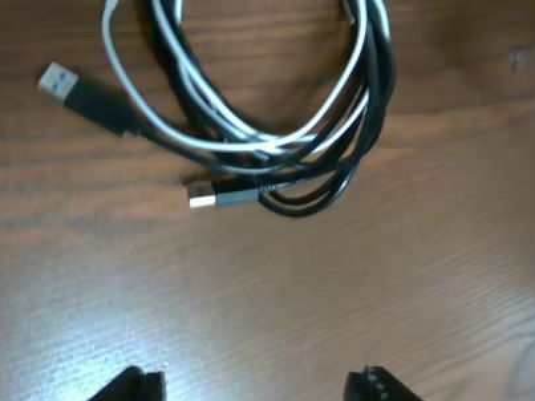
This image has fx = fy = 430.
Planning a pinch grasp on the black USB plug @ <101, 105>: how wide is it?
1.6 cm
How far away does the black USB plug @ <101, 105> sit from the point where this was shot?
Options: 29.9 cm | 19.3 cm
19.3 cm
